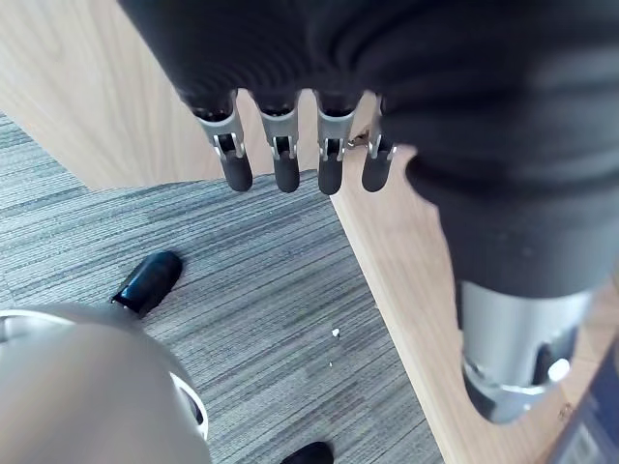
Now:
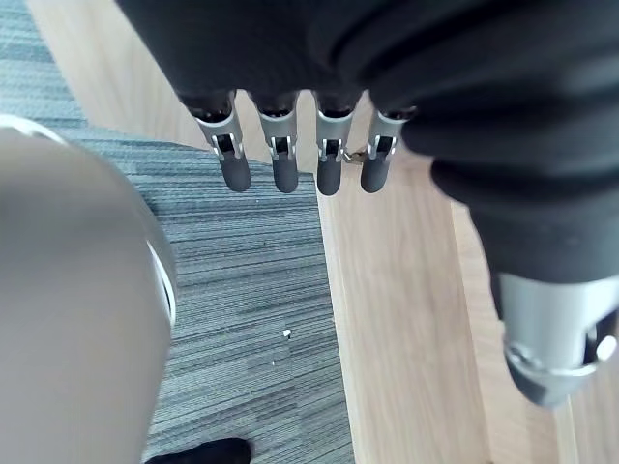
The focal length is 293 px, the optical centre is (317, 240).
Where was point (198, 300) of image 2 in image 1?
[244, 325]
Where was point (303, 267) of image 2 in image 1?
[333, 264]
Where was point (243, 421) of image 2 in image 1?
[318, 427]
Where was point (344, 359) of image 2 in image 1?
[399, 342]
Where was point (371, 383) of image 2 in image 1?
[432, 359]
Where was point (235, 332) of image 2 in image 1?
[286, 345]
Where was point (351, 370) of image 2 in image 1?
[408, 352]
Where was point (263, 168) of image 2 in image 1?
[268, 179]
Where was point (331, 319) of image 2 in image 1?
[374, 307]
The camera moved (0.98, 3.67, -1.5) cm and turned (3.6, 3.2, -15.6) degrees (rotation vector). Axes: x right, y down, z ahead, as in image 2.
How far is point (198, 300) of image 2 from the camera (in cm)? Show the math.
Match in image 1: (244, 325)
Lens distortion: small
Corrected for the turn = (244, 325) rotated by (-3.6, -3.2, 15.6) degrees = (201, 321)
Disparity in y = 321 - 300 = 21 px
Pixels from centre = 321 - 240 = 81 px
Depth = (focal length × move down - pixels from centre × move ahead) / disparity = (293 × 3.67 - 81 × (-1.5)) / 21 = (1075.31 - (-121.5)) / 21 = 1196.81 / 21 = 57.0 cm
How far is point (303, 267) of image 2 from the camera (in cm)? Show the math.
Match in image 1: (333, 264)
Lens distortion: small
Corrected for the turn = (333, 264) rotated by (-3.6, -3.2, 15.6) degrees = (307, 284)
Disparity in y = 284 - 267 = 17 px
Pixels from centre = 284 - 240 = 44 px
Depth = (focal length × move down - pixels from centre × move ahead) / disparity = (293 × 3.67 - 44 × (-1.5)) / 17 = (1075.31 - (-66)) / 17 = 1141.31 / 17 = 67.1 cm
